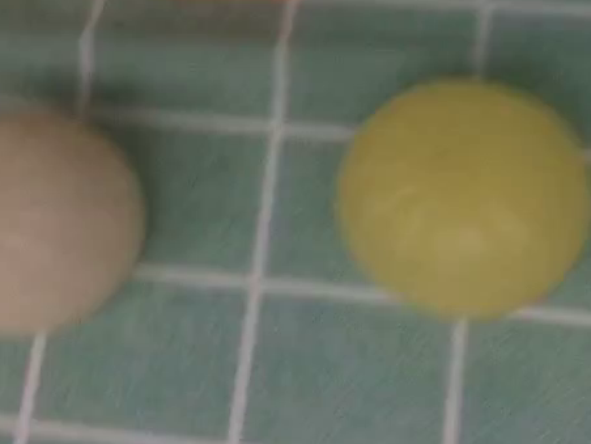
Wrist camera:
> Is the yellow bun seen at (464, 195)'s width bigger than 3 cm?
yes
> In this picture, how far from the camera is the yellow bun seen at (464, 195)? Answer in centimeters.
~24.2 cm
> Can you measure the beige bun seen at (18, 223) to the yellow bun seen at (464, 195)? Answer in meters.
~0.096 m
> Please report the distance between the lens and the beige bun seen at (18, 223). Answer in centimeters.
~25.4 cm
